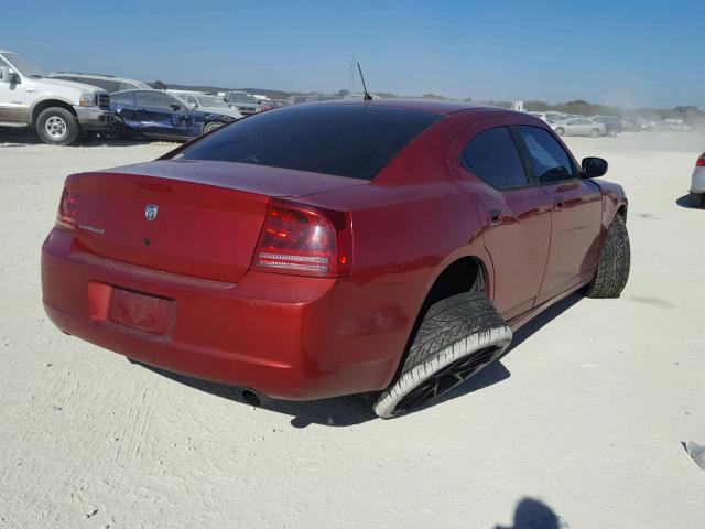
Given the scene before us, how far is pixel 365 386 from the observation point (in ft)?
9.15

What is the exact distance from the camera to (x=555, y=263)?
13.7 feet

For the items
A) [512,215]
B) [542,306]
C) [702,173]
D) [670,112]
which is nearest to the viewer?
[512,215]

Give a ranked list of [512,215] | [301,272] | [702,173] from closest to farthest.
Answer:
[301,272], [512,215], [702,173]

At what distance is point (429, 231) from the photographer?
2.90 m

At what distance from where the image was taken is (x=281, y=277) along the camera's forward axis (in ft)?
8.23

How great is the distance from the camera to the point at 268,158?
3.28 meters

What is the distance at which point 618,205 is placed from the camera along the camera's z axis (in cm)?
529

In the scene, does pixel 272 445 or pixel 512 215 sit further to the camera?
pixel 512 215

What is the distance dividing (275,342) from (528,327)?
2.69 meters

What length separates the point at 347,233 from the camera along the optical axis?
253 centimetres

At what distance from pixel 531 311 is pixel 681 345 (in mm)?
1203

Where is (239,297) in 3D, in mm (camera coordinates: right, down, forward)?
(-422, 121, 2512)

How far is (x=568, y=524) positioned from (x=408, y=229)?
1.30 meters

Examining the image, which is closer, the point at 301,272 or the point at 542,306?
the point at 301,272

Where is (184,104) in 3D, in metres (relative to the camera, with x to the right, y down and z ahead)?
(-4.64, -4.43, 18.58)

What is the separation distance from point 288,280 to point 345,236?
0.27 metres

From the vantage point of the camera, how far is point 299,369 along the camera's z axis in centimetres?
252

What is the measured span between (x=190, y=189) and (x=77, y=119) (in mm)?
13908

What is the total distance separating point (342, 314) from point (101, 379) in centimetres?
166

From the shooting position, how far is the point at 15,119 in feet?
48.5

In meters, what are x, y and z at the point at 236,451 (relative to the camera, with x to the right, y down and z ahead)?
(-0.51, 0.81, 2.92)

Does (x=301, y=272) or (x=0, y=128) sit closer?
(x=301, y=272)
